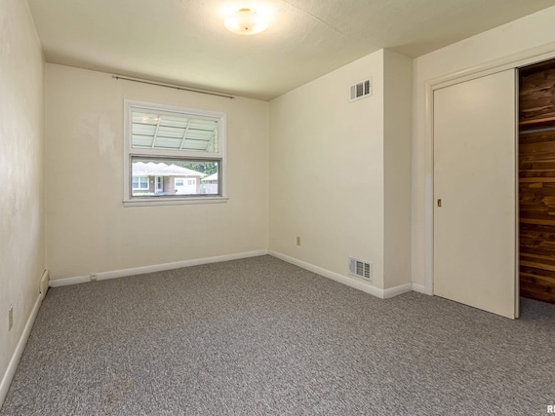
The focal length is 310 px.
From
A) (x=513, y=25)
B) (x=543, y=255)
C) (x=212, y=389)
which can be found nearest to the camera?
(x=212, y=389)

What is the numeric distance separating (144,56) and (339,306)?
3164 millimetres

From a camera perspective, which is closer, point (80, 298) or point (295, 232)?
point (80, 298)

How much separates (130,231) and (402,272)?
10.7 ft

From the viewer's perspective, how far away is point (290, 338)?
226cm

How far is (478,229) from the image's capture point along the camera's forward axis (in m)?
2.85

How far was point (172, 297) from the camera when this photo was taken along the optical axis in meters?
3.05

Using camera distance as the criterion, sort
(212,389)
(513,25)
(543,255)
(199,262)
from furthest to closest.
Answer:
(199,262) → (543,255) → (513,25) → (212,389)

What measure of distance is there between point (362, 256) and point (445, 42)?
222 centimetres

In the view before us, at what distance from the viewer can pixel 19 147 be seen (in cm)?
209

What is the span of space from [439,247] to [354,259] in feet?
2.77

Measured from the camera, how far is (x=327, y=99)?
3728 mm

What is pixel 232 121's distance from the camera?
179 inches

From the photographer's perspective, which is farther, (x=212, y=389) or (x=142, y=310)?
(x=142, y=310)

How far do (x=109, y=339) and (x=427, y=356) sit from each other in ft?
7.29

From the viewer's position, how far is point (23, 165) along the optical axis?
87.9 inches

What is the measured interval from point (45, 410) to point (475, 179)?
11.5 feet

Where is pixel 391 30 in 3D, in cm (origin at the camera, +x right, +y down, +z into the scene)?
(98, -154, 268)

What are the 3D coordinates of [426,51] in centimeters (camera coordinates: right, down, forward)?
(149, -157, 311)

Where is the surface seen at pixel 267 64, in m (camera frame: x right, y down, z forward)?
(-0.11, -1.59, 3.39)

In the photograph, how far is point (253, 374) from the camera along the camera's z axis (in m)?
1.83

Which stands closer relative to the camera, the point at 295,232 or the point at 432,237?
the point at 432,237

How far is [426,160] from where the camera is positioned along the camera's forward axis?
317 cm
